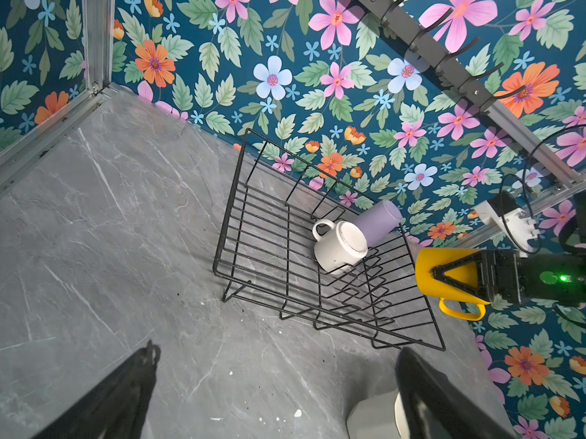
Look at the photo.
Assess if point (547, 338) is at a larger distance from the camera than point (400, 38). True or false? -> True
Distance from camera to point (456, 221) minus distance to point (528, 227): what is it? -> 51.1cm
Depth order question: does the pale cup near (372, 418) come after point (404, 23) going away from the camera? True or false? -> False
